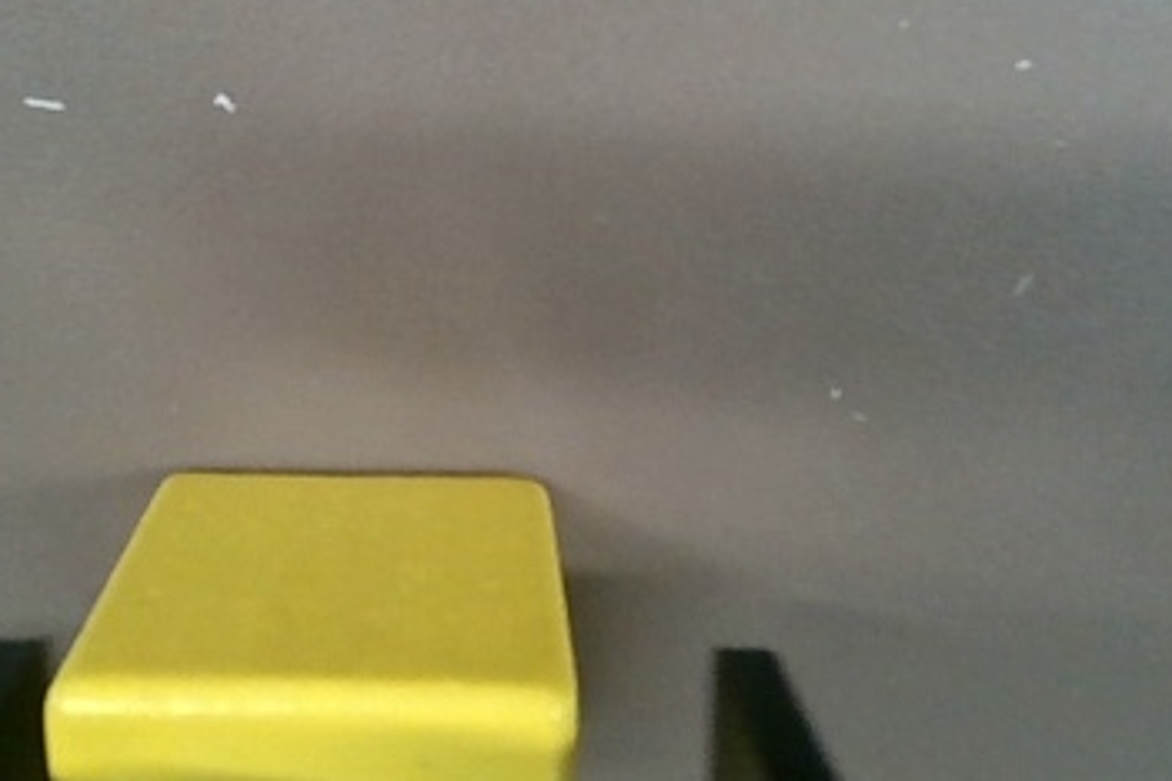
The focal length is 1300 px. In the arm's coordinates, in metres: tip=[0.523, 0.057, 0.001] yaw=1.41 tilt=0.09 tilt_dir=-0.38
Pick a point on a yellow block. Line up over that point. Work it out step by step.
Yellow block: pixel (312, 705)
Going straight down, the gripper lands at: (394, 695)
Gap right in the image ~ -0.005 m
Gap up in the image ~ 0.023 m
Image right, in the arm's axes = (cos(yaw), sin(yaw)) = (cos(1.41), sin(1.41)) = (0.160, 0.987)
Image up, in the arm's axes = (-sin(yaw), cos(yaw)) = (-0.987, 0.160)
Move = gap right * image right + gap up * image up = -0.005 * (0.160, 0.987) + 0.023 * (-0.987, 0.160) = (-0.024, -0.001) m
New position = tip + move = (0.523, 0.057) + (-0.024, -0.001) = (0.499, 0.056) m
Distance to move = sqrt((-0.024)**2 + (-0.001)**2) = 0.024 m
Lined up before moving (within 0.02 m)? 0.024 >= 0.02, so no
